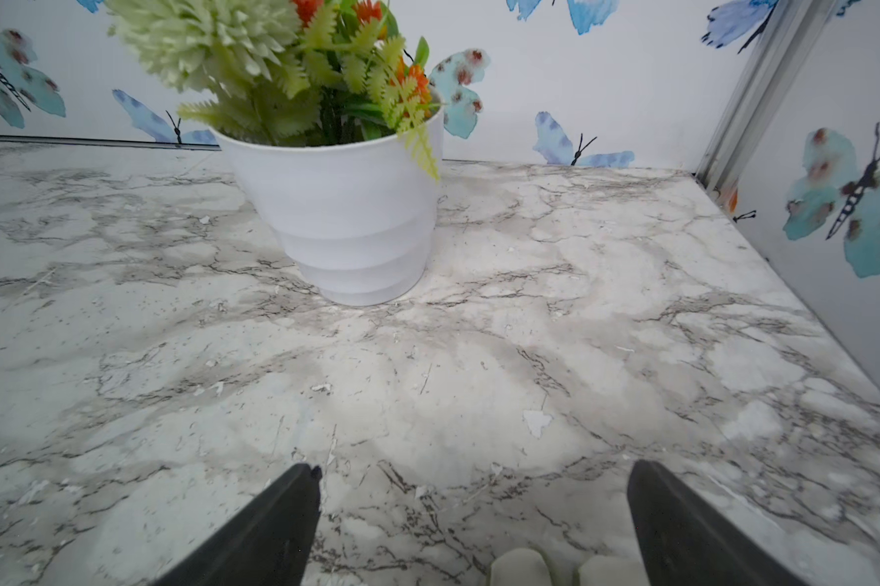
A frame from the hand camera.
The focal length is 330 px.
<question>Does the ray from the fingers go within 46 mm of the white flower pot seen at 346,201? (yes/no)</question>
<answer>no</answer>
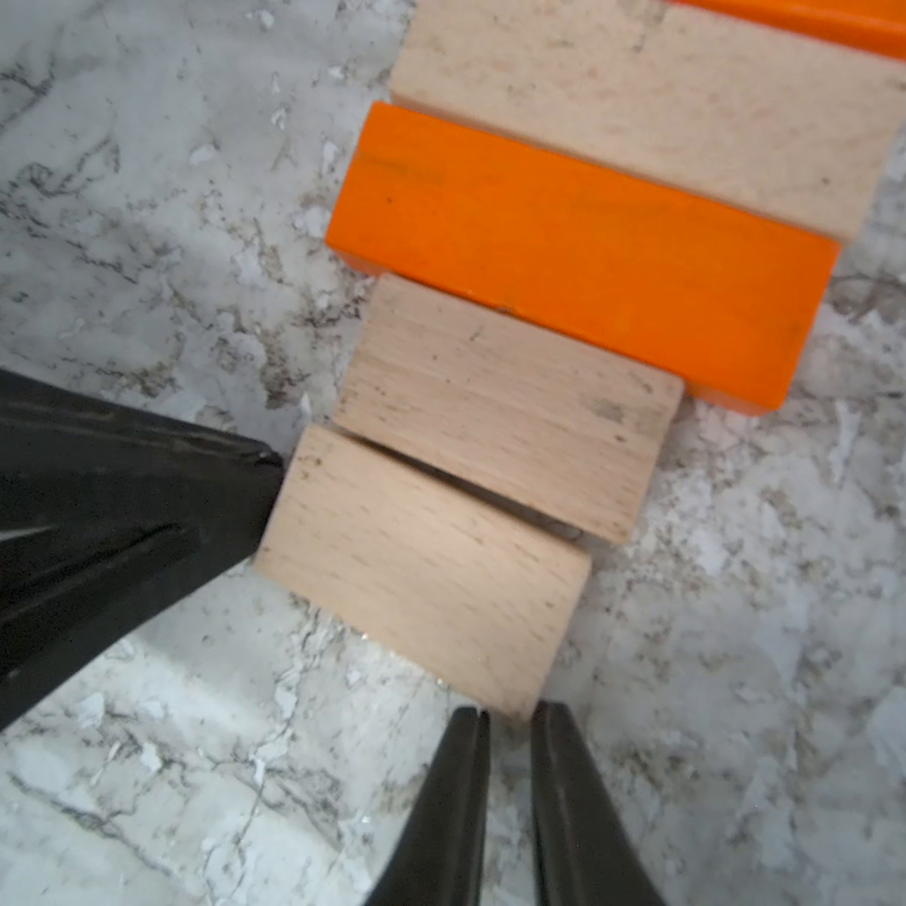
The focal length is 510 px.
<question>Does the ray from the fingers go within 30 mm of the orange wooden bar seen at 614,259? (yes/no)</question>
<answer>no</answer>
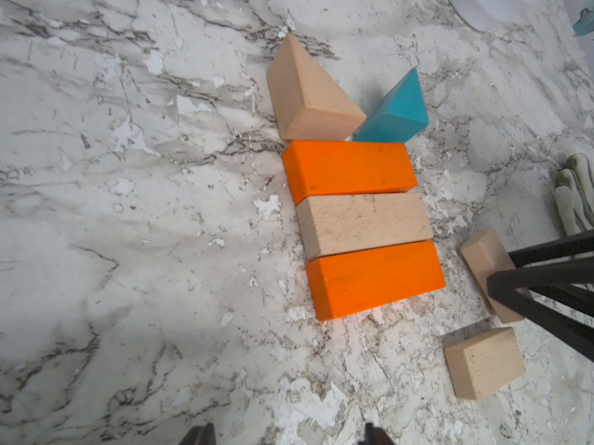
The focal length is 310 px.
<question>Does the ray from the fingers go within 20 mm of the orange bar seen at 358,281? (yes/no)</question>
<answer>no</answer>
